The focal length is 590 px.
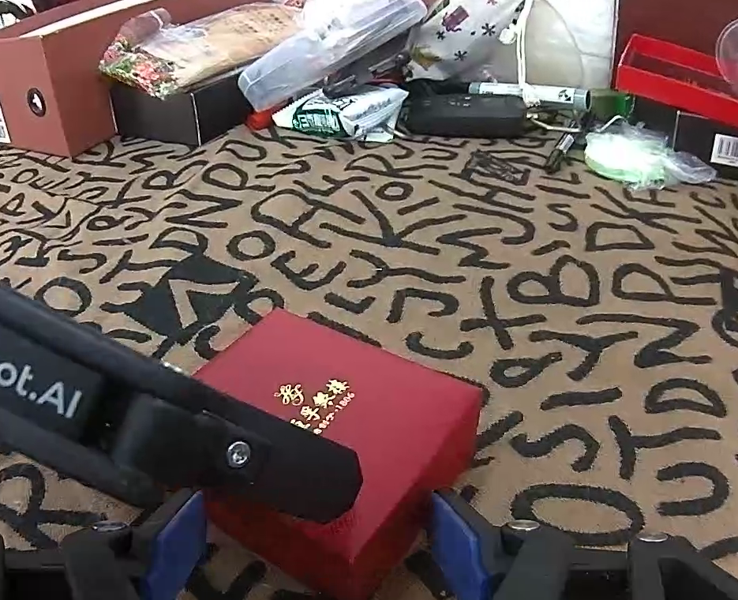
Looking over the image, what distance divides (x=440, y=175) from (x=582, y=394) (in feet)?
0.606

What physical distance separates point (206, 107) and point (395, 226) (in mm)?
196

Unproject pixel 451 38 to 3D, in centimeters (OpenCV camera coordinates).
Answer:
(6.9, -21.2, 44.2)

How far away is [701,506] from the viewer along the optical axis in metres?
0.164

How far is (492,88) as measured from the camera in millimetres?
439

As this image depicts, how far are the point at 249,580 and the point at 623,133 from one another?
0.379 m

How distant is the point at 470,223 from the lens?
310 mm

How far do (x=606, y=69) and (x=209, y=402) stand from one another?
509mm

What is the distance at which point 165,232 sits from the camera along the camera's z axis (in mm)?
311

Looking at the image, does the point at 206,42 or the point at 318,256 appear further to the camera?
the point at 206,42

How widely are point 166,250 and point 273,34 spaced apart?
270mm

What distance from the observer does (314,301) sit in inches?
10.25

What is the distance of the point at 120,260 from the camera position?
11.59 inches

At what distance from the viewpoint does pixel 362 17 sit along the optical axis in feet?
1.336

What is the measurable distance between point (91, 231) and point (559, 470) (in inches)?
11.18

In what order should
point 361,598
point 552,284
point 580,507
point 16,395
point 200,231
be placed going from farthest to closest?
1. point 200,231
2. point 552,284
3. point 580,507
4. point 361,598
5. point 16,395

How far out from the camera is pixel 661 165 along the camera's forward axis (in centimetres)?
33.8

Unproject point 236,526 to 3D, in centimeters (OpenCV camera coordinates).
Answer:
(-3.6, 6.3, 15.2)

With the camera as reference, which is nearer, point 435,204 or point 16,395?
point 16,395

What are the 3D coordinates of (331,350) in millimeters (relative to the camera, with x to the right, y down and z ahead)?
(-10, 14, 162)

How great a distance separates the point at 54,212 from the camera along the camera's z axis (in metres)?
0.351

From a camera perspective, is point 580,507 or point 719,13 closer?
point 580,507

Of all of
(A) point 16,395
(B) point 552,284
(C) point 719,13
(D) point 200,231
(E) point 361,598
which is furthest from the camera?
(C) point 719,13
